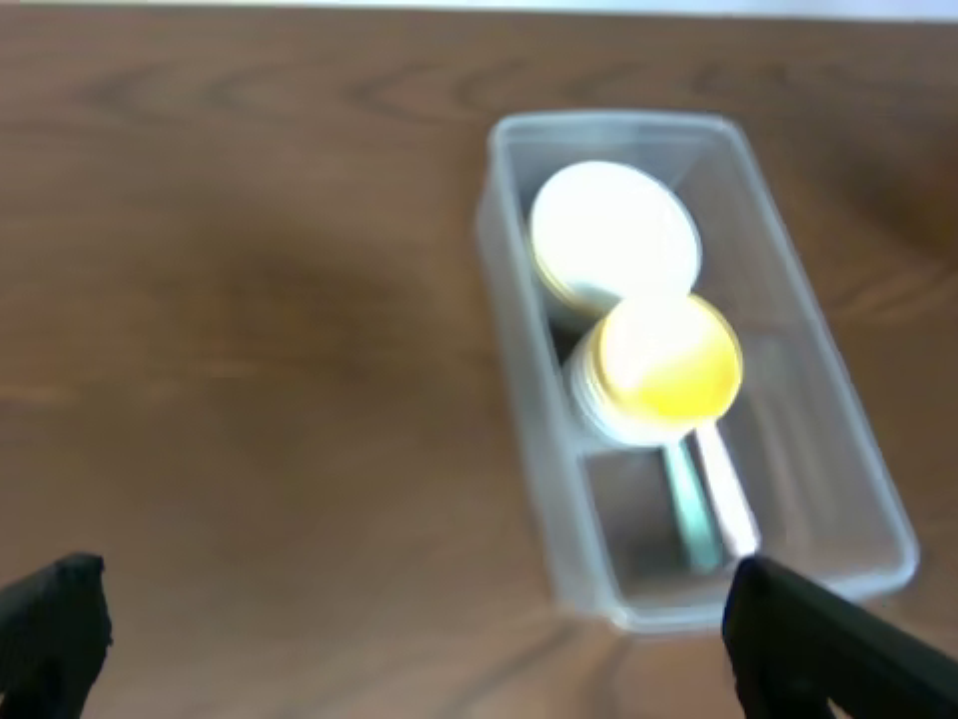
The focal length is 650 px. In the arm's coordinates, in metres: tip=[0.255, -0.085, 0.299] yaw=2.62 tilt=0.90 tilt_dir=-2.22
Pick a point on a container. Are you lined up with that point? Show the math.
Container: at (795, 432)
Going straight down, the gripper lands at: (315, 643)
Error right in the image ≈ 0.298 m
Error up in the image ≈ 0.130 m
Image right, in the arm's axes = (cos(yaw), sin(yaw)) = (cos(2.62), sin(2.62)) = (-0.867, 0.498)
Image up, in the arm's axes = (-sin(yaw), cos(yaw)) = (-0.498, -0.867)
Move = error right * image right + error up * image up = 0.298 * (-0.867, 0.498) + 0.130 * (-0.498, -0.867) = (-0.323, 0.036) m
Target = tip + move = (0.255, -0.085) + (-0.323, 0.036) = (-0.068, -0.049) m
Distance to move = sqrt((-0.323)^2 + 0.036^2) = 0.325 m
Lined up (within 0.02 m)? 0.325 >= 0.02, so no
